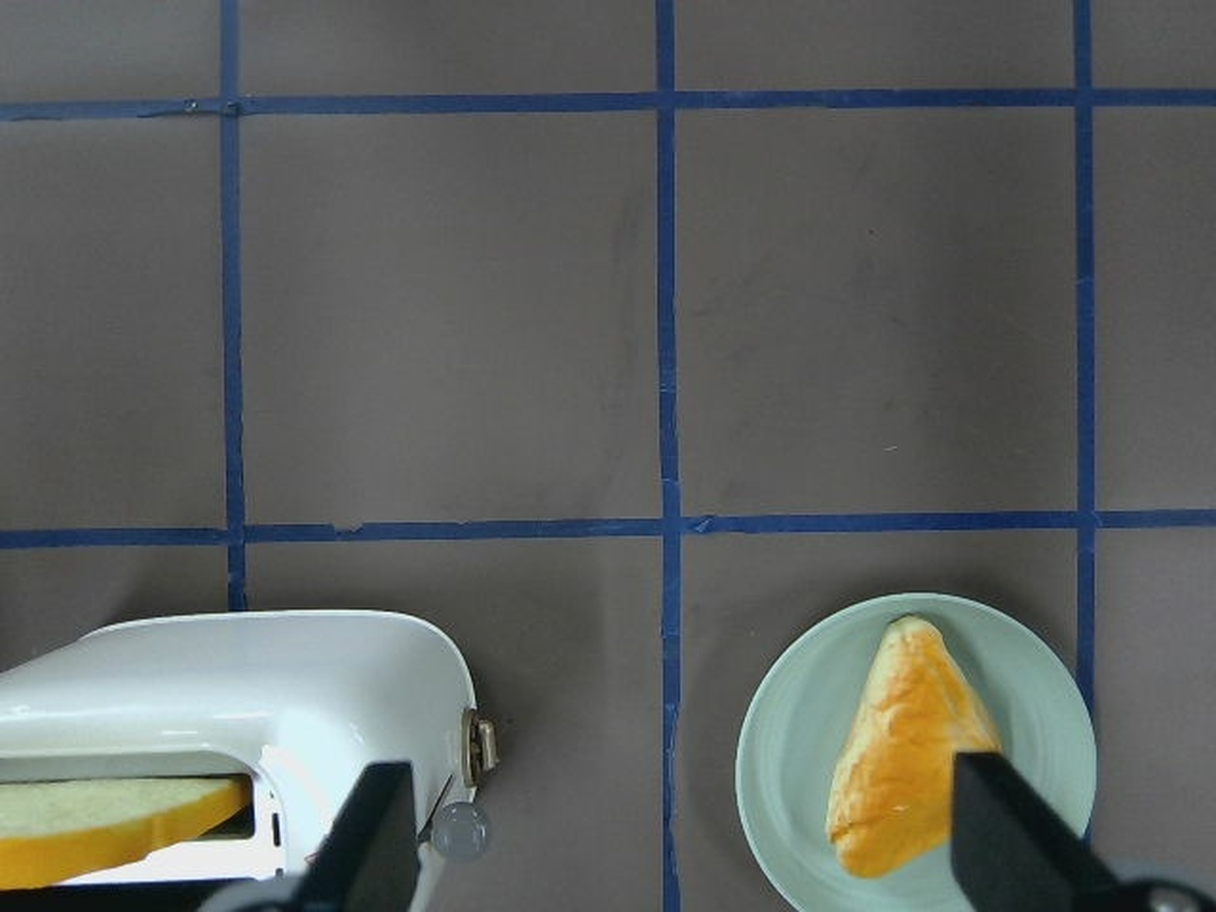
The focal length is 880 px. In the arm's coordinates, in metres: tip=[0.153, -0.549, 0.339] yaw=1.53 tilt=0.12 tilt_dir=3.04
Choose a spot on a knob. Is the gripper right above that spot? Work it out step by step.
Knob: pixel (456, 829)
Going straight down, the gripper lands at: (632, 576)
Error right in the image ≈ -0.076 m
Error up in the image ≈ -0.086 m
Image right, in the arm's axes = (cos(yaw), sin(yaw)) = (cos(1.53), sin(1.53)) = (0.041, 0.999)
Image up, in the arm's axes = (-sin(yaw), cos(yaw)) = (-0.999, 0.041)
Move = error right × image right + error up × image up = -0.076 × (0.041, 0.999) + (-0.086) × (-0.999, 0.041) = (0.083, -0.079) m
New position = tip + move = (0.153, -0.549) + (0.083, -0.079) = (0.236, -0.628) m
Length of the move = √(0.083² + (-0.079)²) = 0.115 m
Lined up (within 0.02 m)? 0.115 ≥ 0.02, so no
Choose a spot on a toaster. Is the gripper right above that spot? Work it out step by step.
Toaster: pixel (249, 683)
Going straight down, the gripper lands at: (632, 576)
Error right in the image ≈ -0.160 m
Error up in the image ≈ -0.026 m
Image right, in the arm's axes = (cos(yaw), sin(yaw)) = (cos(1.53), sin(1.53)) = (0.041, 0.999)
Image up, in the arm's axes = (-sin(yaw), cos(yaw)) = (-0.999, 0.041)
Move = error right × image right + error up × image up = -0.160 × (0.041, 0.999) + (-0.026) × (-0.999, 0.041) = (0.019, -0.161) m
New position = tip + move = (0.153, -0.549) + (0.019, -0.161) = (0.172, -0.710) m
Length of the move = √(0.019² + (-0.161)²) = 0.162 m
Lined up (within 0.02 m)? 0.162 ≥ 0.02, so no
